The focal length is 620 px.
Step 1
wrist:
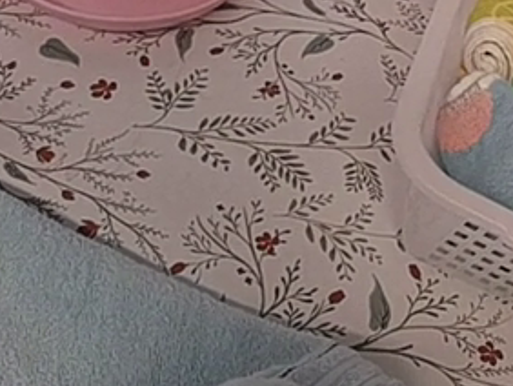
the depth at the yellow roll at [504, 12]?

I'd say 0.387 m.

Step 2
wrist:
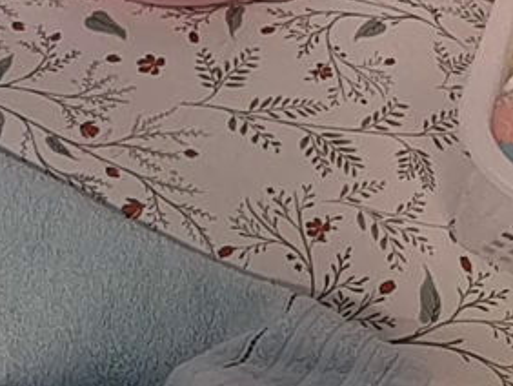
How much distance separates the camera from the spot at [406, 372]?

It's roughly 0.284 m from the lens.

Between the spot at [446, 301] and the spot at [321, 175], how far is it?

Just about 0.098 m.

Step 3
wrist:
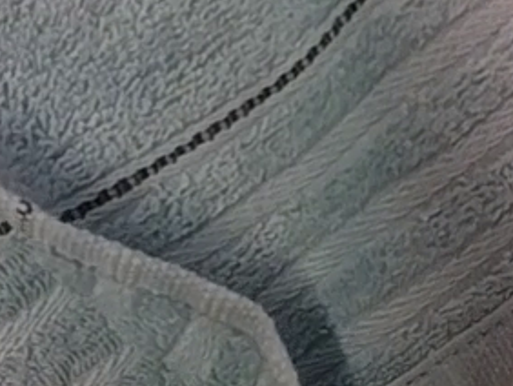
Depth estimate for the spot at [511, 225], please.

Estimated at 0.106 m.

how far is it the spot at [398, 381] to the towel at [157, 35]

Roughly 0.073 m in a straight line.

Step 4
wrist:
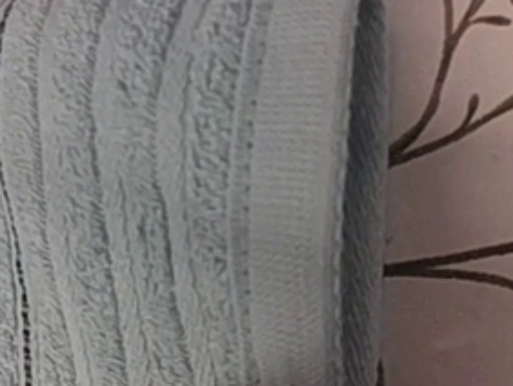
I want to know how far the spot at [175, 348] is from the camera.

0.103 m.

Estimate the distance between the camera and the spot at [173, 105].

It's roughly 0.095 m from the lens.

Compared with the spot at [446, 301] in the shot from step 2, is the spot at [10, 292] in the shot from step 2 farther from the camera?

no

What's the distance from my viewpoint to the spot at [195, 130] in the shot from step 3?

About 0.103 m.

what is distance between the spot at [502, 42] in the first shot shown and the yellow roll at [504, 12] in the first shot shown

roughly 0.027 m

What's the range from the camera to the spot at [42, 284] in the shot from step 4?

0.117 m, roughly.

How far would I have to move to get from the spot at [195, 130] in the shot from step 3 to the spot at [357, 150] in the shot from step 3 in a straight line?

Best guess: 0.028 m.

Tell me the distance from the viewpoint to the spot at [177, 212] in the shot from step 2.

Approximately 0.318 m.

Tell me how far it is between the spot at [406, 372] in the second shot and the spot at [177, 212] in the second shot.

Around 0.139 m.

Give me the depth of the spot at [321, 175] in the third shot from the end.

Maybe 0.344 m.

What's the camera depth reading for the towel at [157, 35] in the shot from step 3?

It's roughly 0.102 m from the lens.

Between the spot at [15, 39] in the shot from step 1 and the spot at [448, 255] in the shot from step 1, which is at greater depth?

The spot at [15, 39] in the shot from step 1 lies farther out.

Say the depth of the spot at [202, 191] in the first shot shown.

0.349 m.

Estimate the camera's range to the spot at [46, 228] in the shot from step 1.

That's 0.318 m.

